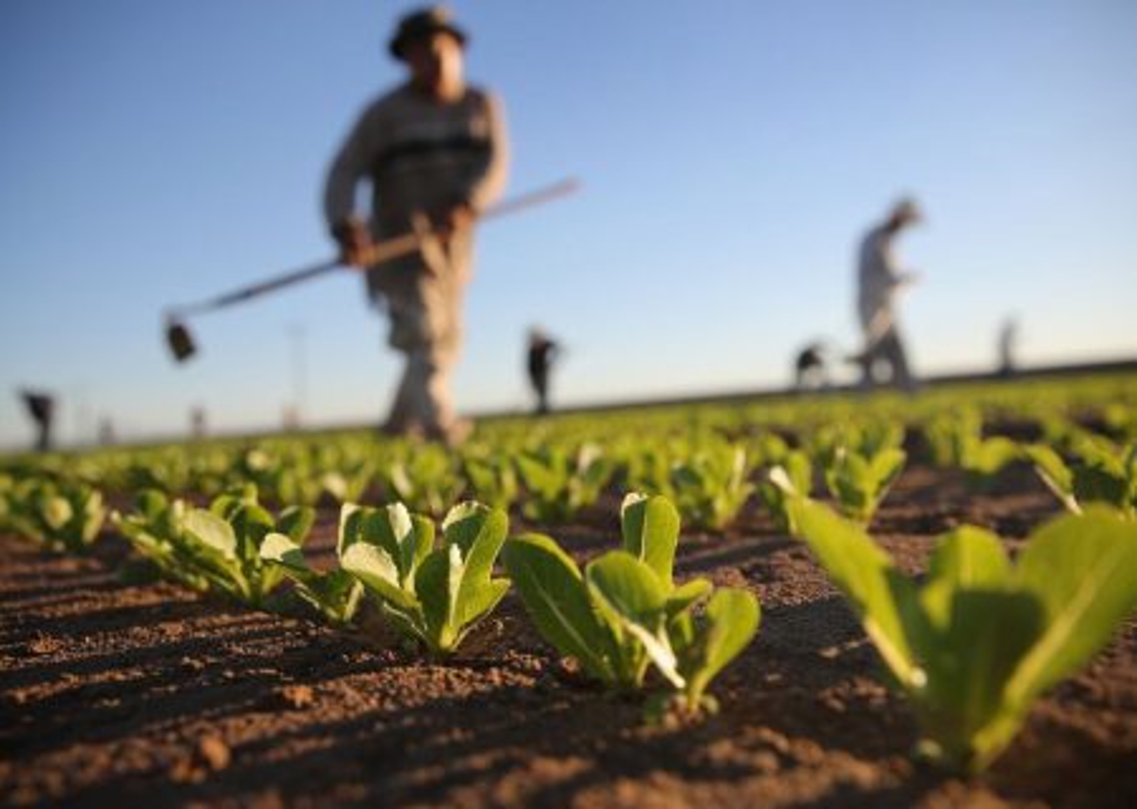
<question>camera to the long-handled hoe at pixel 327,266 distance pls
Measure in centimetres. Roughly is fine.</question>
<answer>374 centimetres</answer>
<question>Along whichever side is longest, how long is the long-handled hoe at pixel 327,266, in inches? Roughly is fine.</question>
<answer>64 inches</answer>
